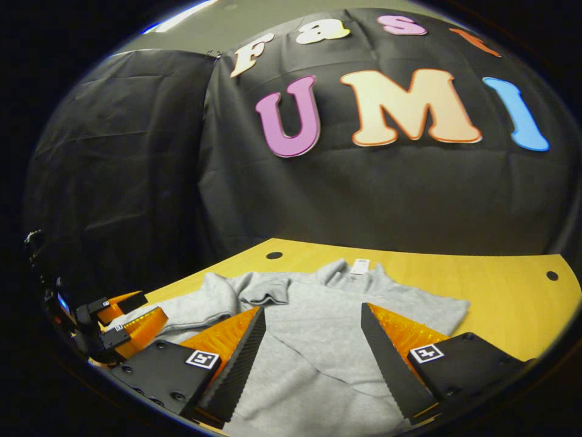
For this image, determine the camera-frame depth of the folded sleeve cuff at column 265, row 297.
0.360 meters
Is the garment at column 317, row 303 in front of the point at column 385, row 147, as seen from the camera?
Yes
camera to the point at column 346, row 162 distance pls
0.548 meters
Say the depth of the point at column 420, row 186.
0.433 meters
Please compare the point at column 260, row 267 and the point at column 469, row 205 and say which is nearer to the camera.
The point at column 469, row 205
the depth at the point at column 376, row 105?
0.426 meters
